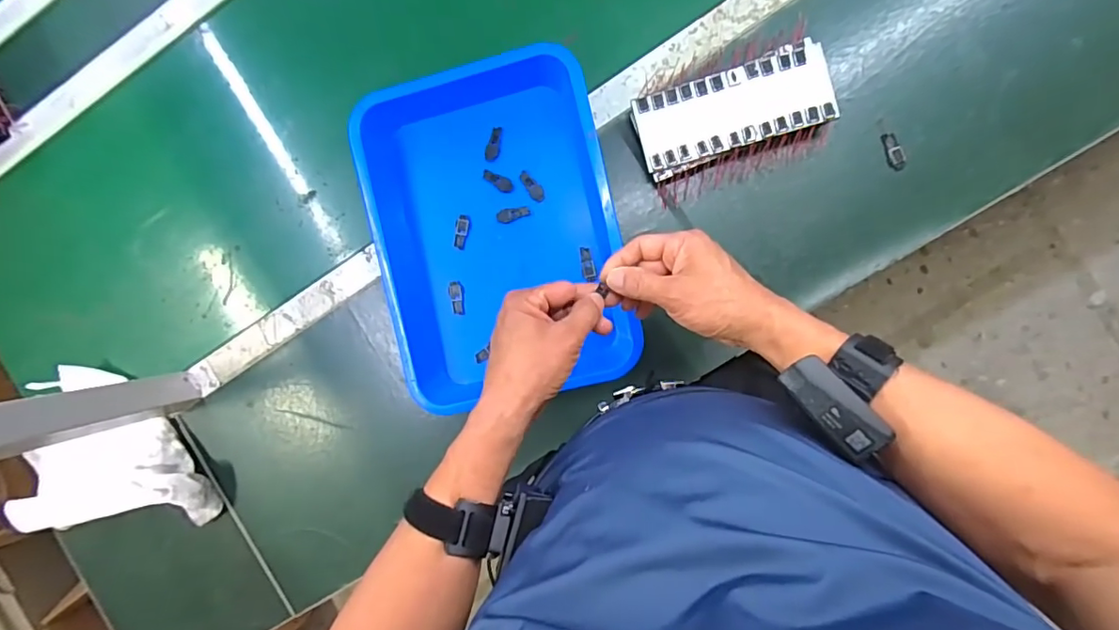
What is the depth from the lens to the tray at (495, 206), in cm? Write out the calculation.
Edges: (488, 58), (565, 388)
Physical span parallel to the image plane ≈ 38.6 cm
Apparent span = √((565 - 488)² + (388 - 58)²) = 339 px
Focal length ≈ 530 px
Distance from the camera = focal length × physical span / apparent span = 530 × 38.6 / 339 = 60.3 cm
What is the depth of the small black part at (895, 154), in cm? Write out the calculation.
Edges: (888, 132), (899, 171)
Physical span parallel to the image plane ≈ 4.3 cm
Apparent span = √((899 - 888)² + (171 - 132)²) = 41 px
Distance from the camera = focal length × physical span / apparent span = 530 × 4.3 / 41 = 55.6 cm
